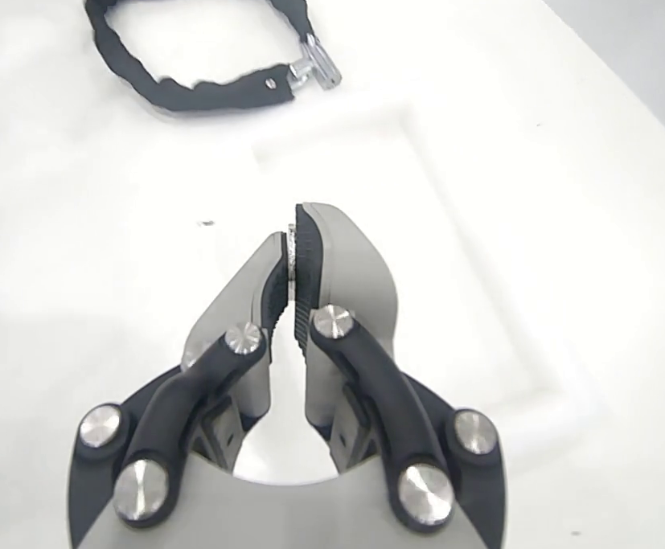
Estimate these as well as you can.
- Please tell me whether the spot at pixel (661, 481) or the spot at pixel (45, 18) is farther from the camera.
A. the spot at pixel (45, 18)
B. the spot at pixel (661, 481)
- A
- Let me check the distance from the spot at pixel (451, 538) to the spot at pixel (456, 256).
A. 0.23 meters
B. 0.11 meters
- A
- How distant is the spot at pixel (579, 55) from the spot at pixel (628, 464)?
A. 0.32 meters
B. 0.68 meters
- A
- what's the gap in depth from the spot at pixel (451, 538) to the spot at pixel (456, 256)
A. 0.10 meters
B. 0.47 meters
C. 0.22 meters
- C
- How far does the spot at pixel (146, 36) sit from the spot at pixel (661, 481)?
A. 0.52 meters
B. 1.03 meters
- A
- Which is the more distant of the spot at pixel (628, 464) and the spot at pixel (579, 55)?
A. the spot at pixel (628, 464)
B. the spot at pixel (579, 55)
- B
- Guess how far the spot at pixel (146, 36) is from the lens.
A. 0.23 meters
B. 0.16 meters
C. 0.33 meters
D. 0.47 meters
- C
